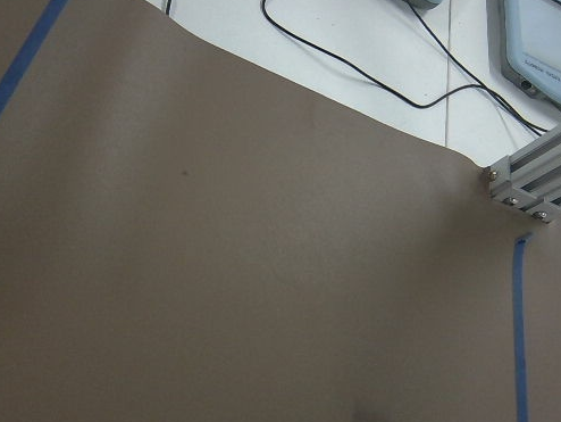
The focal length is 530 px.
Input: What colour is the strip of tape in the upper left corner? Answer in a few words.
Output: Dark blue
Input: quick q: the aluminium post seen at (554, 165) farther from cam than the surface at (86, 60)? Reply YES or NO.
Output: YES.
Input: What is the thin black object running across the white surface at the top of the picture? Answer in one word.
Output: Cable
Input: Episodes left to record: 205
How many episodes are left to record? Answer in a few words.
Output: 205 episodes
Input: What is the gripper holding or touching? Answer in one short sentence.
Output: No gripper can be seen in the photo, and nothing is visibly being held.
